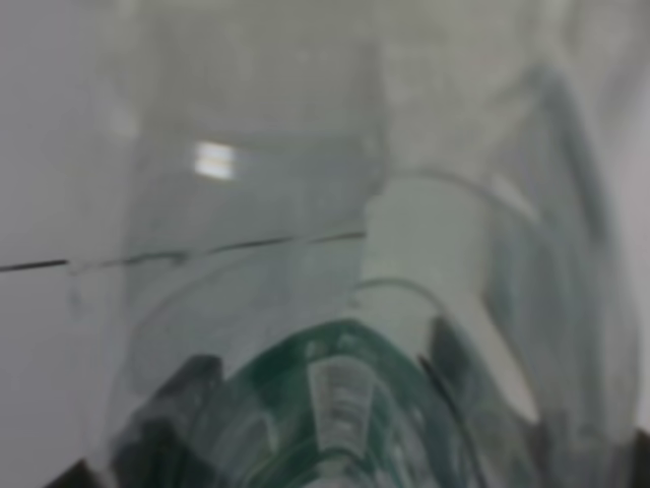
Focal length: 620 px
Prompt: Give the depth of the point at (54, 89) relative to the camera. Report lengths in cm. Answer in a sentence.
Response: In camera coordinates, the point at (54, 89) has a depth of 24.5 cm.

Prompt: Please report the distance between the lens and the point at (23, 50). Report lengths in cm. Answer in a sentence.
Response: The range from the camera to the point at (23, 50) is 24.1 cm.

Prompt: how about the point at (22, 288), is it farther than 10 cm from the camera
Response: Yes

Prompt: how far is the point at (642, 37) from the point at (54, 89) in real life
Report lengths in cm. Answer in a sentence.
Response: The actual distance between the point at (54, 89) and the point at (642, 37) is close to 23.3 cm.

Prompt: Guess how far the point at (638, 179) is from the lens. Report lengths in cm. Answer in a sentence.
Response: The range from the camera to the point at (638, 179) is 24.9 cm.

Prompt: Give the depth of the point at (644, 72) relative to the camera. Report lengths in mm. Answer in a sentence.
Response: The point at (644, 72) lies at roughly 246 mm from the camera.

